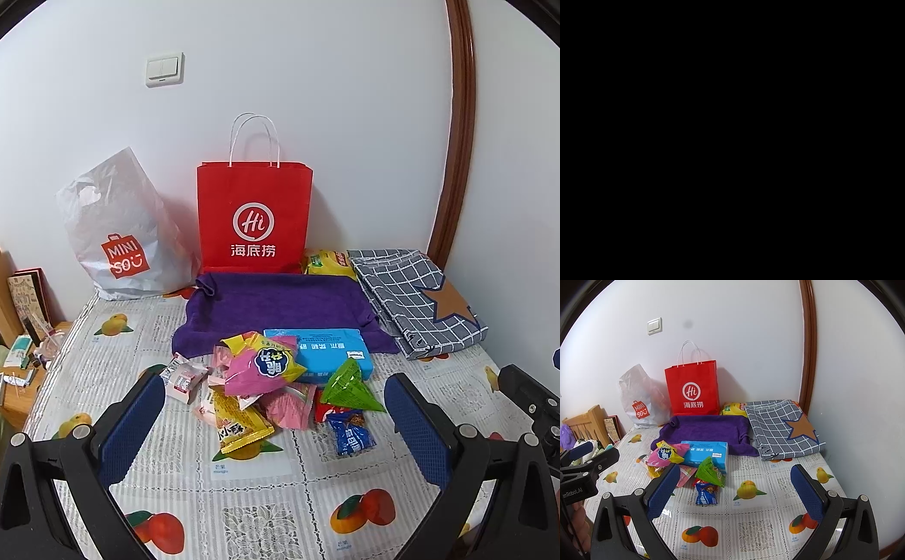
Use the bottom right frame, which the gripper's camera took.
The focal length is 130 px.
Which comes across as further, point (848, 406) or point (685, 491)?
point (848, 406)

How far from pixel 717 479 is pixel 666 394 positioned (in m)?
0.575

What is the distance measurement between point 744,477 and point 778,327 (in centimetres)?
67.7

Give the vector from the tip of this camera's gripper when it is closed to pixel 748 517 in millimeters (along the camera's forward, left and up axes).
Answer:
(123, -30, -174)

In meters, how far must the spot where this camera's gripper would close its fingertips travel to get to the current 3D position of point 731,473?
0.263

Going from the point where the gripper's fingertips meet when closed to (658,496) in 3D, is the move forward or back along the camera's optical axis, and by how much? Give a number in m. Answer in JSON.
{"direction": "back", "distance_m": 0.061}

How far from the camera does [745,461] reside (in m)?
0.412

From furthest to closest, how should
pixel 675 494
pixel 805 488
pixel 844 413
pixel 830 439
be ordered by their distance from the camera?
pixel 830 439 → pixel 844 413 → pixel 675 494 → pixel 805 488

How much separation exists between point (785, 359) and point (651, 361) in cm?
71.1

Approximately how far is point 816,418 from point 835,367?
11.43 inches

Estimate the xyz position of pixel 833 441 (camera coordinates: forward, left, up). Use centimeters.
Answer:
(47.1, -43.6, -6.4)

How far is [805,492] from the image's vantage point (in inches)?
3.01

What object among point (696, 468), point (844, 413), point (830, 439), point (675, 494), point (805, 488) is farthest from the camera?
point (830, 439)

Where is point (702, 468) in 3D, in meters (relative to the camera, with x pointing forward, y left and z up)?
(0.318, 0.083, -0.105)

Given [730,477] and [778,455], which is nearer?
[730,477]

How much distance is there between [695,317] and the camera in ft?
1.500

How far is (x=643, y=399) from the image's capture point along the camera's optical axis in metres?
0.487

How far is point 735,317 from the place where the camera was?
472mm

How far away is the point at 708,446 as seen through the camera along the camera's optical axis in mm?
380

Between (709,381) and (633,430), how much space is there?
488 mm

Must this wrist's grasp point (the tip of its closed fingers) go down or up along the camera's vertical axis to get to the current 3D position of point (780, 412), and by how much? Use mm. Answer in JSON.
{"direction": "up", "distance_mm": 100}

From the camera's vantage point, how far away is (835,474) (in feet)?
1.410

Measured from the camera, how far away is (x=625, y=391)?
43.2cm

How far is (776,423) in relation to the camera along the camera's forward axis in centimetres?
54.5

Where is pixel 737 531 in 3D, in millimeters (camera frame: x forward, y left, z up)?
(225, -5, -229)

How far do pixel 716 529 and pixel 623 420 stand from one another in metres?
0.959

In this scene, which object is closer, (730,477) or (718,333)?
(730,477)
